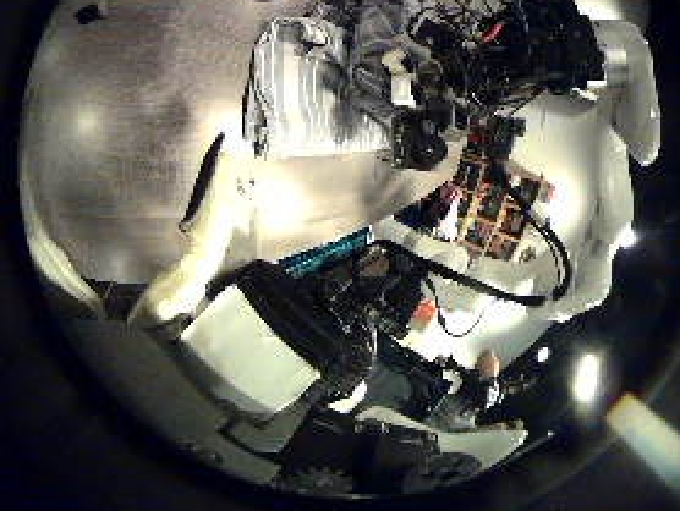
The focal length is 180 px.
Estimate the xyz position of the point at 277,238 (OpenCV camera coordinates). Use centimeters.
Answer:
(-9.7, -2.2, 29.3)

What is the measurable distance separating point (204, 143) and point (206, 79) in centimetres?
6.7

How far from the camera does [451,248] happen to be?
1.684ft

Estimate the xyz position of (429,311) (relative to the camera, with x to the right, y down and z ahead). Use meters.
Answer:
(1.426, 1.054, 3.101)

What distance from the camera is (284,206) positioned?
0.265 m

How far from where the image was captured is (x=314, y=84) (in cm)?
15.6

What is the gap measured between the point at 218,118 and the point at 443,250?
589 mm

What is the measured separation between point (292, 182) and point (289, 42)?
0.604ft

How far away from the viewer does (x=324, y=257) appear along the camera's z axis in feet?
1.848

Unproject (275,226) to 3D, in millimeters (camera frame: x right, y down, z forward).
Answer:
(-97, -39, 275)

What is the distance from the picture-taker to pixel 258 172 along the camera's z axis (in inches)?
8.08

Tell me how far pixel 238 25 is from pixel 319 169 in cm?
22.3

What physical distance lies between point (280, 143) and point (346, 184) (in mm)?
174

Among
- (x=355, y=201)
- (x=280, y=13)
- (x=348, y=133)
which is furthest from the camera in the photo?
(x=355, y=201)

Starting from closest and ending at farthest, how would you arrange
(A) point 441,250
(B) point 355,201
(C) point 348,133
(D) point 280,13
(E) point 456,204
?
(D) point 280,13 < (C) point 348,133 < (B) point 355,201 < (A) point 441,250 < (E) point 456,204

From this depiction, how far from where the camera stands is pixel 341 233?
39.6 centimetres

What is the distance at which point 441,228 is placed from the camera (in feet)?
5.452

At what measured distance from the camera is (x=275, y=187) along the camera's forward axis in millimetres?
234

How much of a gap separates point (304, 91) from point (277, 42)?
0.220 feet

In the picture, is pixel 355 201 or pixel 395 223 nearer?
pixel 355 201

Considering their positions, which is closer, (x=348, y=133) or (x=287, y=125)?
(x=287, y=125)

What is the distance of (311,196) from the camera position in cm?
28.6

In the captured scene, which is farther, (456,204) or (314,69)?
(456,204)
